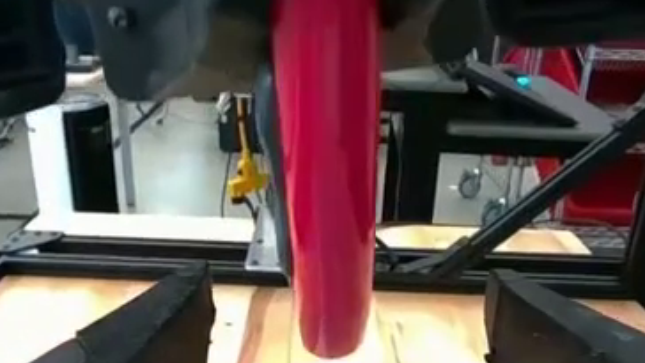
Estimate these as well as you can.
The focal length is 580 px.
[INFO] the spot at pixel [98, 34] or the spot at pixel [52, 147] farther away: The spot at pixel [52, 147].
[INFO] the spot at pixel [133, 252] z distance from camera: 0.69m.
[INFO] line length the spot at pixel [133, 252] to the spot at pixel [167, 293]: 0.64m.
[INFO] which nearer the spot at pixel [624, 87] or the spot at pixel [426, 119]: The spot at pixel [426, 119].
